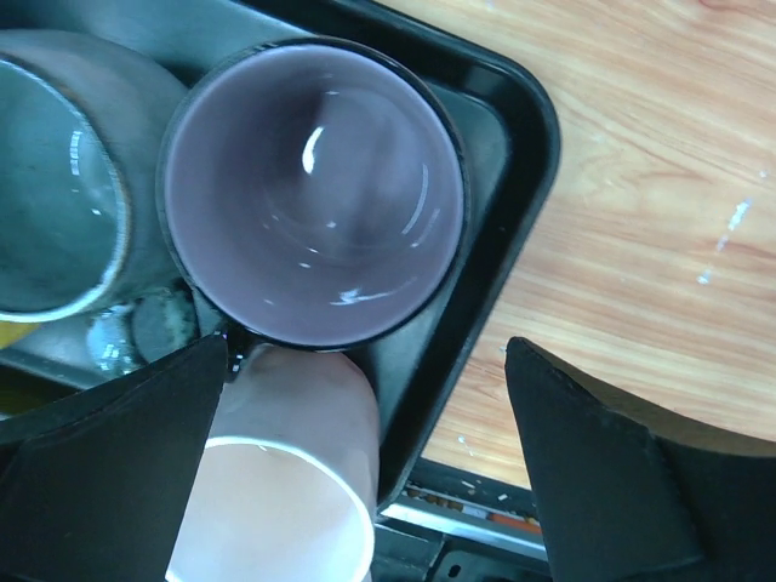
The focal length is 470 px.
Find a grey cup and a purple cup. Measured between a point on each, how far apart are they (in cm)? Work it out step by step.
Grey cup: pixel (87, 106), depth ≈ 12.8 cm
Purple cup: pixel (313, 193), depth ≈ 21.1 cm
Gap across the image ≈ 5.0 cm
Depth gap = 21.1 - 12.8 = 8.3 cm
Distance = √(gap across the image² + depth gap²) = √(5.0² + 8.3²) = 9.7 cm
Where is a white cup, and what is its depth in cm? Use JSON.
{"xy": [281, 506], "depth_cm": 21.7}
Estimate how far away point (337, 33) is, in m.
0.19
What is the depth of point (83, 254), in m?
0.20
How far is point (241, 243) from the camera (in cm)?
16.4
